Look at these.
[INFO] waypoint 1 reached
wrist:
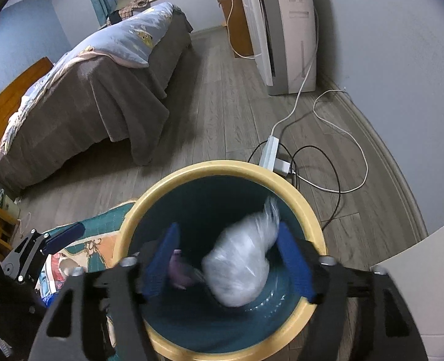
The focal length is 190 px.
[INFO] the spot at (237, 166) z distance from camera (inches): 9.7
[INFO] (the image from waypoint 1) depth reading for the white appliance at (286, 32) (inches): 20.7
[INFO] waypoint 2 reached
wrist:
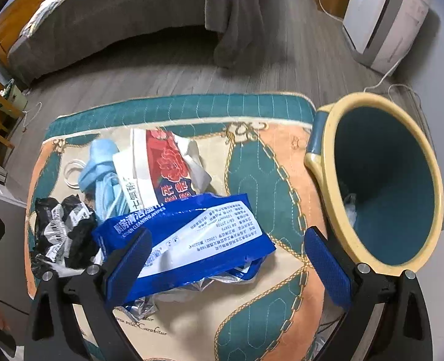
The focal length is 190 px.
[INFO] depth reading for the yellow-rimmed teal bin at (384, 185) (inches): 11.2
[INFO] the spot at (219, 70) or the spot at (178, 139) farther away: spot at (219, 70)
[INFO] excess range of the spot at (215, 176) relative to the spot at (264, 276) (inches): 1.6
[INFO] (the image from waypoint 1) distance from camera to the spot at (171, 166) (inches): 26.1
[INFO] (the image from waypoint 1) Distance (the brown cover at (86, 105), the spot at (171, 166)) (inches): 16.3
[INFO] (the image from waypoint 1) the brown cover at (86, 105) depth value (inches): 20.6
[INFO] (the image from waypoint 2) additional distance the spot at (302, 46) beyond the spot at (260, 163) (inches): 15.8
